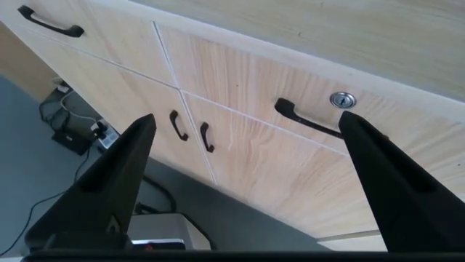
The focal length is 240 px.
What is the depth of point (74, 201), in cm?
7.0
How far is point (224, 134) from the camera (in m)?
0.481
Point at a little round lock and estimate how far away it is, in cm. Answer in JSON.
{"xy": [342, 100], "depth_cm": 25.0}
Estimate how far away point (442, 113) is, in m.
0.213
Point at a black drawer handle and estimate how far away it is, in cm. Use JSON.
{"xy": [305, 119], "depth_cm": 29.5}
